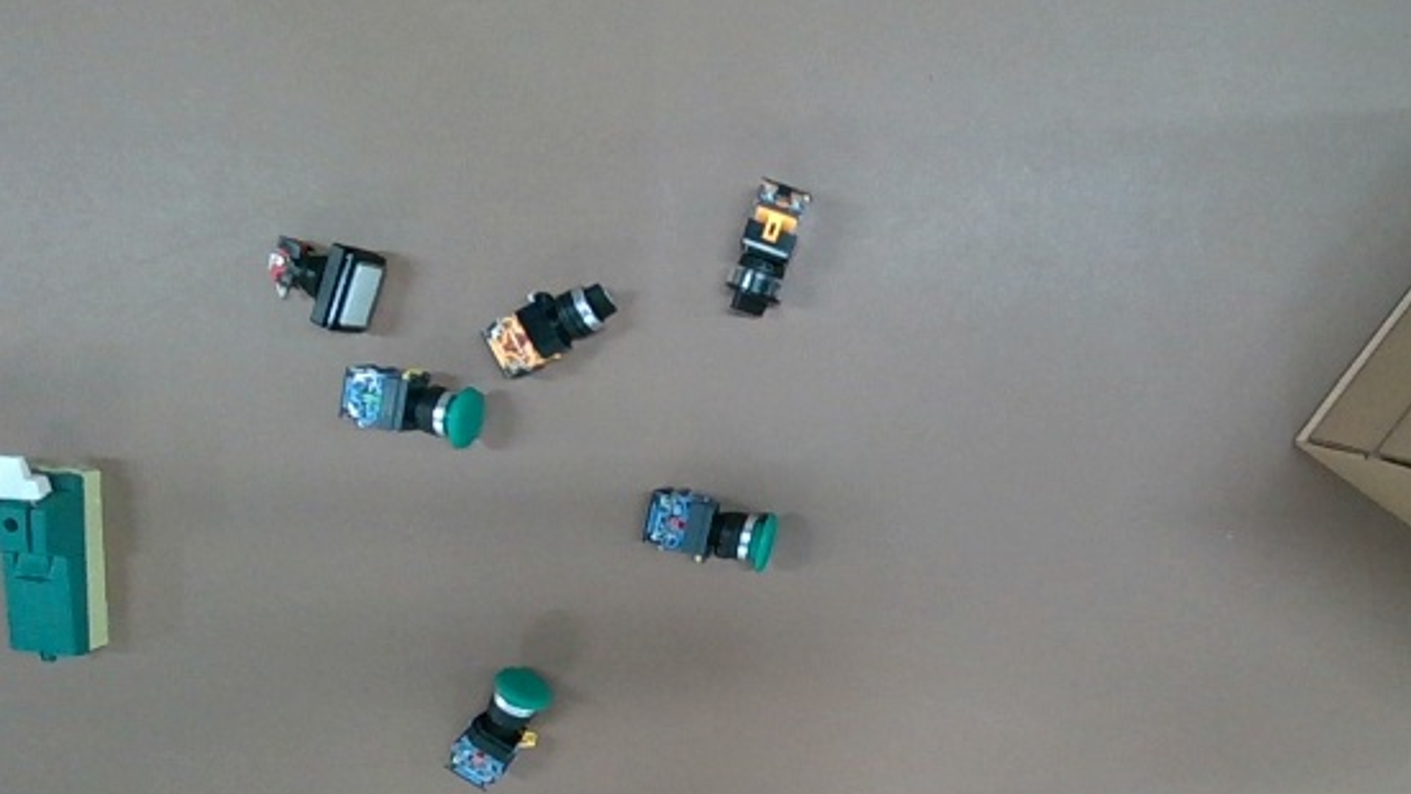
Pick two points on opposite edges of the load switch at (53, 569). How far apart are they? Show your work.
Actual size ≈ 12.5 cm
Edges: (48, 467), (58, 659)
Size in the image = sqrt((58 - 48)^2 + (659 - 467)^2) = 192 px
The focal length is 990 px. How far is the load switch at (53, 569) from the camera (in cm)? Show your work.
Depth = focal length * actual size / size in the image = 990 * 12.5 / 192 = 64.5 cm
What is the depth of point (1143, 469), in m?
0.621
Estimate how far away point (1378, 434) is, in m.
0.534
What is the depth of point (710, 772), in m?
0.671
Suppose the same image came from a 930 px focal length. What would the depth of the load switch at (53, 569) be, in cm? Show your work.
Depth = focal length * actual size / size in the image = 930 * 12.5 / 192 = 60.5 cm
